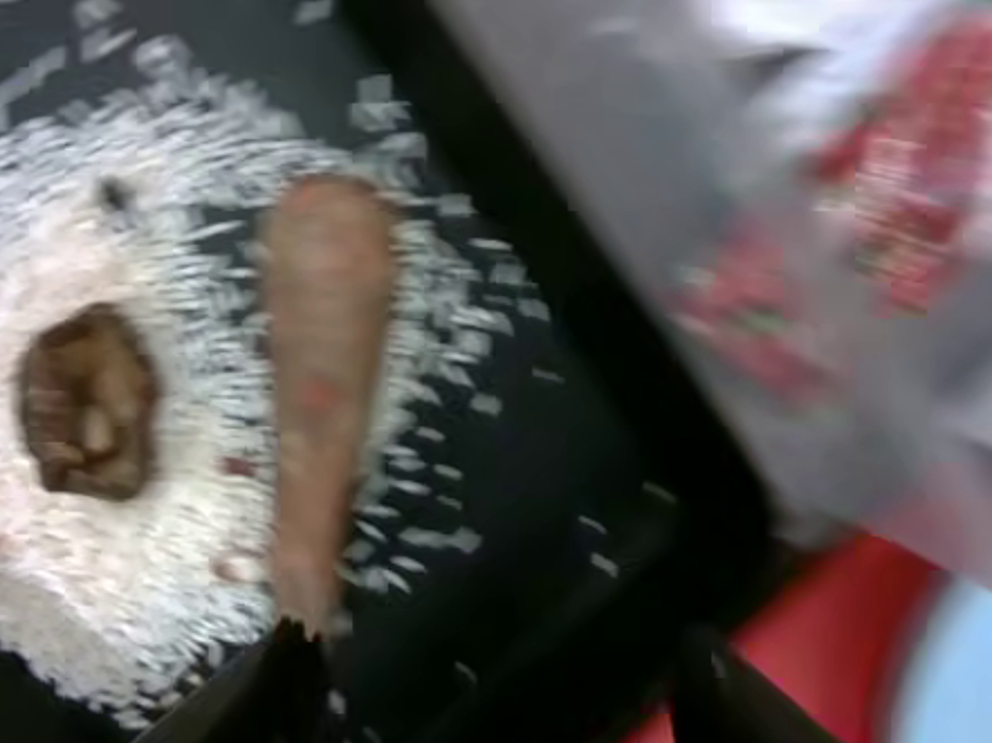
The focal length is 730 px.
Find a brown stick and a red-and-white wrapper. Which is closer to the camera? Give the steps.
Brown stick: at (328, 380), depth ≈ 17.0 cm
Red-and-white wrapper: at (901, 178), depth ≈ 20.3 cm
Depths: 17.0 < 20.3
Answer: brown stick
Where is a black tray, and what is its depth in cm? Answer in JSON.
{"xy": [542, 512], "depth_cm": 21.7}
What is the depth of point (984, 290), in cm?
24.5
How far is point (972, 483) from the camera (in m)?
0.13
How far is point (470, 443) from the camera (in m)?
0.21
